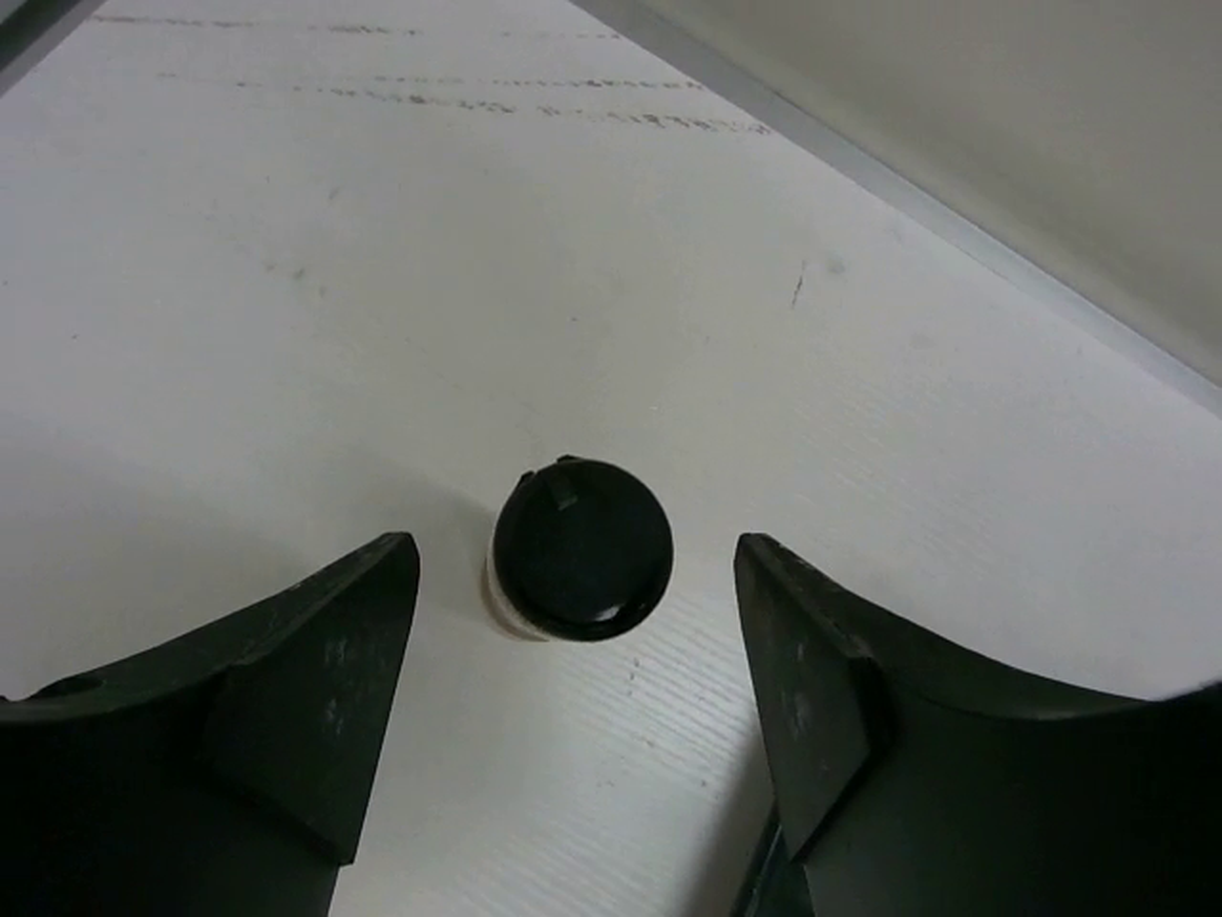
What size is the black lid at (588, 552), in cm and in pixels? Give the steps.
Physical size ≈ 4.0 cm
Endpoints: (500, 514), (665, 585)
Apparent size = sqrt((665 - 500)^2 + (585 - 514)^2) = 180 px
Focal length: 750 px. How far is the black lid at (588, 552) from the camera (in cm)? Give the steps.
Depth = focal length * physical size / apparent size = 750 * 4.0 / 180 = 16.7 cm
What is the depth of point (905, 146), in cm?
34.5
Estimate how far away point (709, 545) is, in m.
0.282
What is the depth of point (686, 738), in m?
0.264
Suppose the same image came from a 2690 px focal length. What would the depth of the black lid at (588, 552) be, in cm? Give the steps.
Depth = focal length * physical size / apparent size = 2690 * 4.0 / 180 = 59.8 cm
